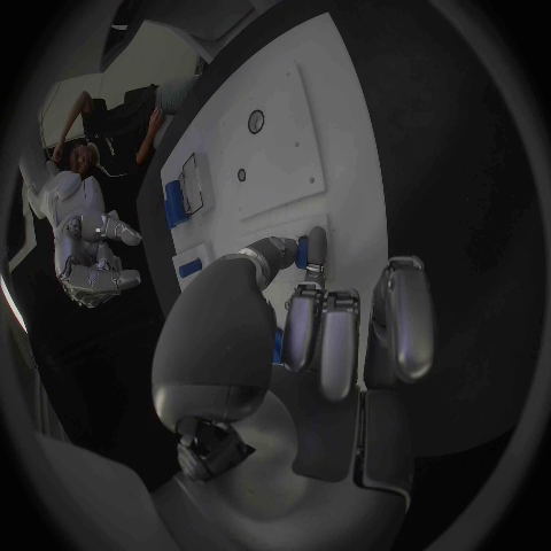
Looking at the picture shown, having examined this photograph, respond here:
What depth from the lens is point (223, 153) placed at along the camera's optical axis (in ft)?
0.551

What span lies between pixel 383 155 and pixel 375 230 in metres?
0.055

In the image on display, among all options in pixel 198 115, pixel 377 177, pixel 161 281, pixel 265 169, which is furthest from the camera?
pixel 161 281

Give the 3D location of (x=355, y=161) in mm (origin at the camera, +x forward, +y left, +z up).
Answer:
(111, -66, 79)

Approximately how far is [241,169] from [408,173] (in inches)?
6.66

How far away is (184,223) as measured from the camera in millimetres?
263

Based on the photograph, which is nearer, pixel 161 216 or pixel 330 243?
pixel 330 243

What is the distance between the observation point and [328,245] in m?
0.138

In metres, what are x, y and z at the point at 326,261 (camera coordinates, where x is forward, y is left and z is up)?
(0.144, -0.046, 0.012)

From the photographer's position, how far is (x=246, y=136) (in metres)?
0.146

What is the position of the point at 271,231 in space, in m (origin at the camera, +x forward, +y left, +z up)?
(0.166, 0.007, 0.039)

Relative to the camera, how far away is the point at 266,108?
0.413 feet

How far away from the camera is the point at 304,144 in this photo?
0.121 metres

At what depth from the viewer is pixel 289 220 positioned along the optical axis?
0.518 ft

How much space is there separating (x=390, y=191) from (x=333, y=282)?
8.9 cm

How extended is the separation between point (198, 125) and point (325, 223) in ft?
0.782

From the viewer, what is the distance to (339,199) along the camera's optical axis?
0.420 ft

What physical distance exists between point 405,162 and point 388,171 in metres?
0.018

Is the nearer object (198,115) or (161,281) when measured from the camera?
(198,115)

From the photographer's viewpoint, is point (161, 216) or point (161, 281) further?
point (161, 281)

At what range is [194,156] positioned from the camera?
17.8cm

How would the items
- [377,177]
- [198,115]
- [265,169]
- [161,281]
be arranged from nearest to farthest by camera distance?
[377,177] → [265,169] → [198,115] → [161,281]

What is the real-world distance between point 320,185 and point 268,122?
78 mm
